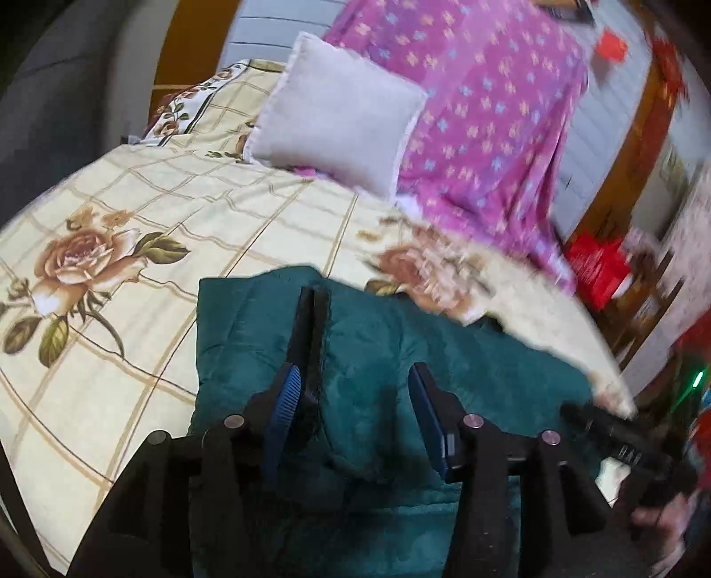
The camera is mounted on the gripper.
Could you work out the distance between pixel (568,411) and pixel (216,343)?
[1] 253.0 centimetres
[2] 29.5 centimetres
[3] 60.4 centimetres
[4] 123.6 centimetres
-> 2
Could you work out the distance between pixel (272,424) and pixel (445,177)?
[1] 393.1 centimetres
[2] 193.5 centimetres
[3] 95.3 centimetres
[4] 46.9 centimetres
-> 3
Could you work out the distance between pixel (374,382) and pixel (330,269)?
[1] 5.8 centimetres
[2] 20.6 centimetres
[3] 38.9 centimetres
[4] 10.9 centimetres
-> 2
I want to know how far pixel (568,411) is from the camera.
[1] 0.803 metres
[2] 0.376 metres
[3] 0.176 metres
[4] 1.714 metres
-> 3
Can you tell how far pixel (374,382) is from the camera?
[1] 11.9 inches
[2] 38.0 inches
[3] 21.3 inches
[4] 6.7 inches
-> 4
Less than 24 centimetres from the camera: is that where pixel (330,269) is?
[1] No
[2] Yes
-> 1
